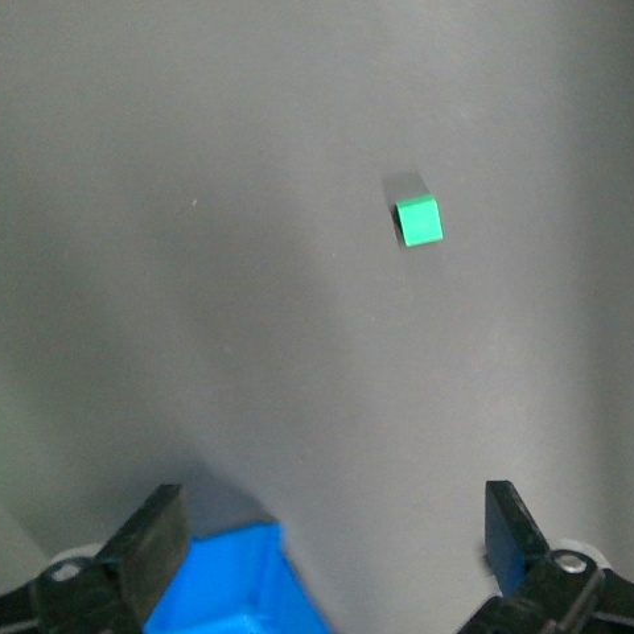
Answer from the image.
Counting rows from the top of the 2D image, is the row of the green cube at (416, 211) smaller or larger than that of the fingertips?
smaller

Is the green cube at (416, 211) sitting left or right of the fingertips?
right

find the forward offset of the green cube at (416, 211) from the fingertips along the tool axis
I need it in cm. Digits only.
31.8

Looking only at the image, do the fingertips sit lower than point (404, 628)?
no

